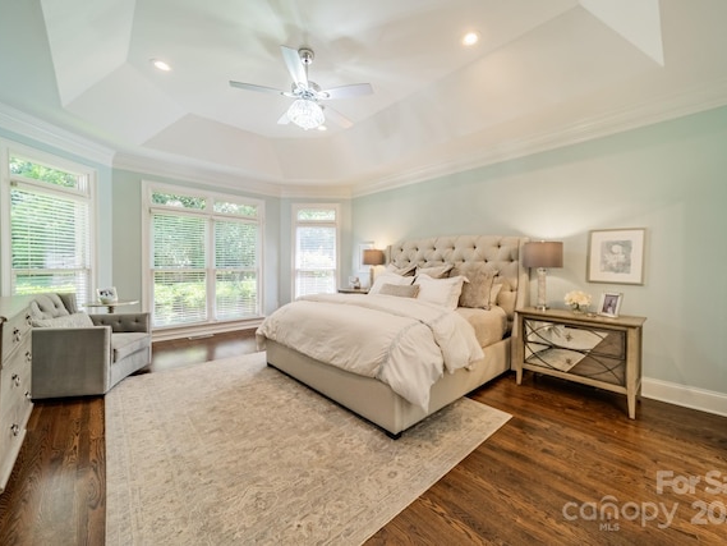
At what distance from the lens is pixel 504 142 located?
3.69 m

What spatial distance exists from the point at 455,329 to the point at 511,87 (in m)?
2.40

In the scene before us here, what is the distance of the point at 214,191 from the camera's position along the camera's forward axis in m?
5.48

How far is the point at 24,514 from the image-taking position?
1586 mm

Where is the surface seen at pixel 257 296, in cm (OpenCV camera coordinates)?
(-205, 45, 606)

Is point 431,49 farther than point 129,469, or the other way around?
point 431,49

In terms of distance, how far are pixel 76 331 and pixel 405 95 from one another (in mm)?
4072

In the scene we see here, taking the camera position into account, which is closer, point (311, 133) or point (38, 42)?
point (38, 42)

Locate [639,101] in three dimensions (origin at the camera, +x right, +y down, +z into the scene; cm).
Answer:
(257, -159, 266)

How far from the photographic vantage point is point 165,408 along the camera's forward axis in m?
2.67

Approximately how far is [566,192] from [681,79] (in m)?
1.19

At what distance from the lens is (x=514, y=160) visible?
12.2 ft

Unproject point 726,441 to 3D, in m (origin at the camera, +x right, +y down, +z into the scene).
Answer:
(2.58, 1.20, 2.00)

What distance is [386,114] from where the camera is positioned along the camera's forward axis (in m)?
3.91

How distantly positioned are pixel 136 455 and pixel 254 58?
3.39 meters

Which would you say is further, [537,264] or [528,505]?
[537,264]

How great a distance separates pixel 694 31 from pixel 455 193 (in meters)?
2.64

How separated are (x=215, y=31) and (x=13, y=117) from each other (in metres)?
2.47

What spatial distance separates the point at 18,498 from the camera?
170cm

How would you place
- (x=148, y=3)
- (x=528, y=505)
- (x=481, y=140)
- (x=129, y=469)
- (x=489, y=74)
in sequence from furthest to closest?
1. (x=481, y=140)
2. (x=489, y=74)
3. (x=148, y=3)
4. (x=129, y=469)
5. (x=528, y=505)

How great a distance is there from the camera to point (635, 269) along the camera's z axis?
2762mm

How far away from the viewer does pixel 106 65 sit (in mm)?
3138

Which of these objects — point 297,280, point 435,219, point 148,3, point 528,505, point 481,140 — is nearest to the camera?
point 528,505
